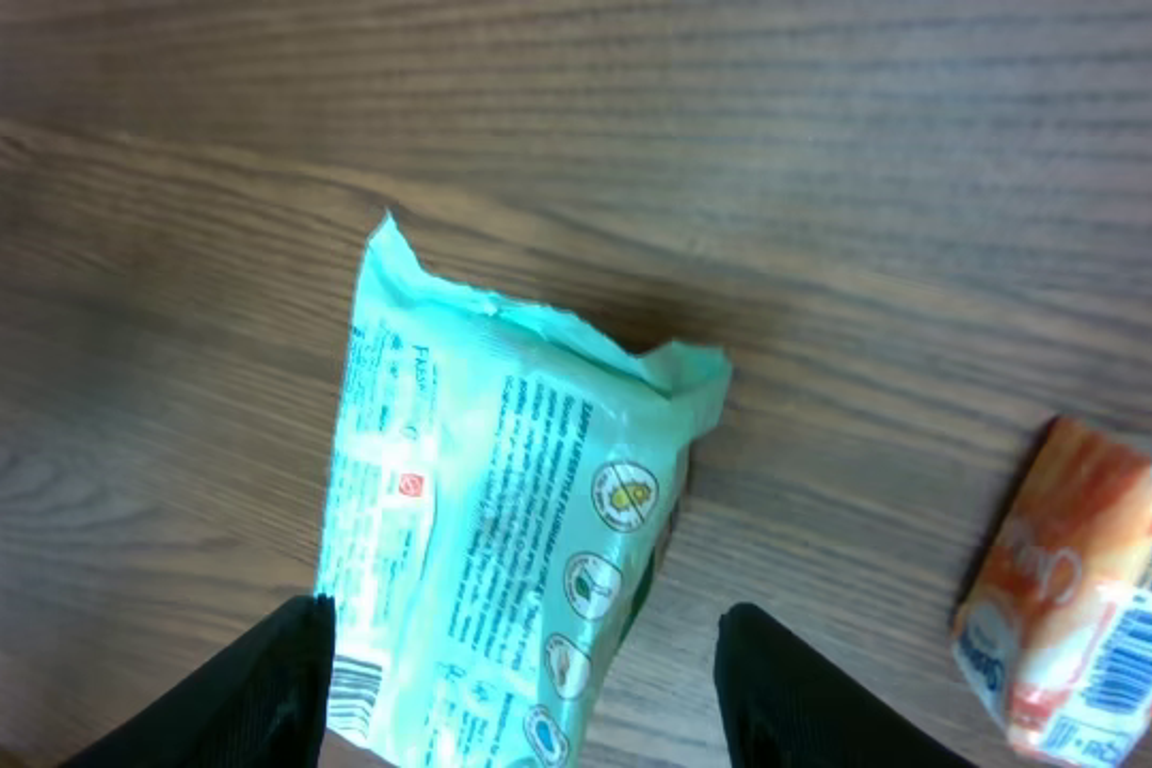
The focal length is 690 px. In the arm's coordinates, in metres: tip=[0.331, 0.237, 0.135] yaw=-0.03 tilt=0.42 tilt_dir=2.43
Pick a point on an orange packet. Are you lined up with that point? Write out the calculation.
Orange packet: at (1093, 598)
Going straight down, the gripper lands at: (589, 543)
Error right in the image ~ 0.099 m
Error up in the image ~ -0.021 m
Image right, in the arm's axes = (cos(yaw), sin(yaw)) = (cos(-0.03), sin(-0.03)) = (1.000, -0.030)
Image up, in the arm's axes = (-sin(yaw), cos(yaw)) = (0.030, 1.000)
Move = error right * image right + error up * image up = 0.099 * (1.000, -0.030) + (-0.021) * (0.030, 1.000) = (0.098, -0.024) m
Goal = tip + move = (0.331, 0.237) + (0.098, -0.024) = (0.429, 0.213) m
Length of the move = sqrt(0.098**2 + (-0.024)**2) = 0.101 m
Lined up (within 0.02 m)? 0.101 >= 0.02, so no
